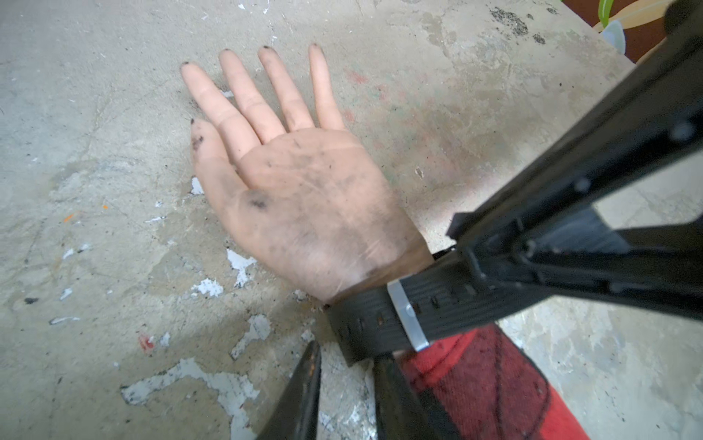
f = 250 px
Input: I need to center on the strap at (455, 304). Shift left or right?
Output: That's right.
